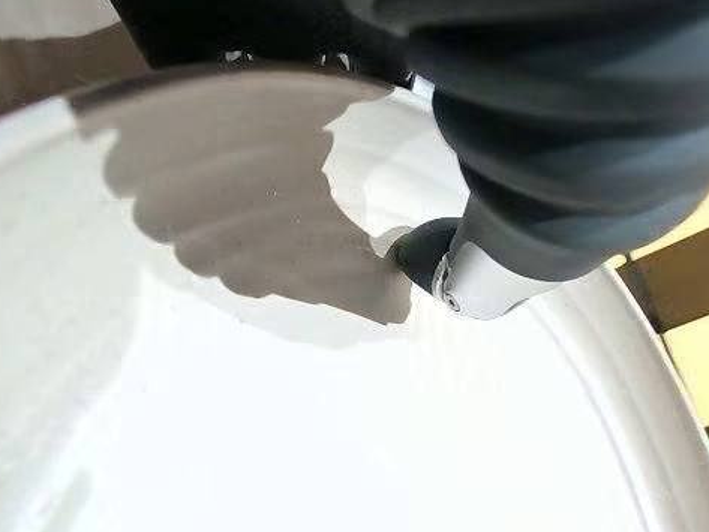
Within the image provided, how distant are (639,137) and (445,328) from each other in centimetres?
8.6

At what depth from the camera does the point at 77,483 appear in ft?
0.240

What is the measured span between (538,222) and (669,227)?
17 mm

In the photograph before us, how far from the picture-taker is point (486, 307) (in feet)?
0.322

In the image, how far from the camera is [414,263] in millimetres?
119

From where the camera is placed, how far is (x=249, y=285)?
0.345 ft

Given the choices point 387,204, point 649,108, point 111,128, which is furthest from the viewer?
point 387,204

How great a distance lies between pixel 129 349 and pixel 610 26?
0.282ft

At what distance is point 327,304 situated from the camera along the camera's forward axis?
4.50 inches

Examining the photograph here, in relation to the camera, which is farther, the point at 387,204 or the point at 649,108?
the point at 387,204

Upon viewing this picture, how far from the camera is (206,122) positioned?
9.5 cm

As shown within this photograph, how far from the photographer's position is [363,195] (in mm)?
124

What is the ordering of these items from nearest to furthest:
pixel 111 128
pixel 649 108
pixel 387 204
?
pixel 649 108, pixel 111 128, pixel 387 204

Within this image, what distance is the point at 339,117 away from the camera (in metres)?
0.113

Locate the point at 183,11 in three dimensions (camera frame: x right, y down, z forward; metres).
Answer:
(-0.041, -0.060, 0.113)

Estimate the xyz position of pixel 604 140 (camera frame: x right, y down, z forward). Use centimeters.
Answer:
(2.7, -1.3, 5.4)

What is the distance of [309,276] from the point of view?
11.3 cm

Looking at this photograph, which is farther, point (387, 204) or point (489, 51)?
point (387, 204)

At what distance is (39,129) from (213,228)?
0.036m

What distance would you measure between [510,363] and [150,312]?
0.334 ft

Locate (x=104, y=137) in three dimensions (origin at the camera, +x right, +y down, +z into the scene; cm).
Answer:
(-4.4, -2.3, 8.2)

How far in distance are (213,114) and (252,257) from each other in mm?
31
